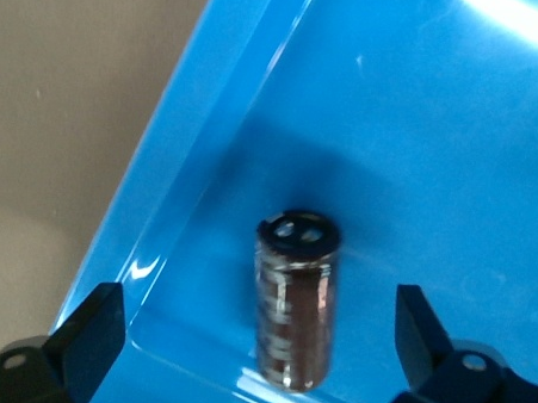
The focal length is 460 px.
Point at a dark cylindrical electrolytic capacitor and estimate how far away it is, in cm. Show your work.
Location: (295, 303)
Edges: (286, 390), (300, 210)
Span in the image = sqrt((300 - 286)**2 + (390 - 210)**2) = 181 px
Real span ~ 6.7 cm
Distance = focal length * real span / span in the image = 460 * 6.7 / 181 = 17.0 cm
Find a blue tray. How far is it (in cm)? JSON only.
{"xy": [476, 142], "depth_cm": 15.6}
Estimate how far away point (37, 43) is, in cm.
15.9
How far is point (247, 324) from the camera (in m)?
0.19
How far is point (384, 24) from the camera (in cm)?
14.5
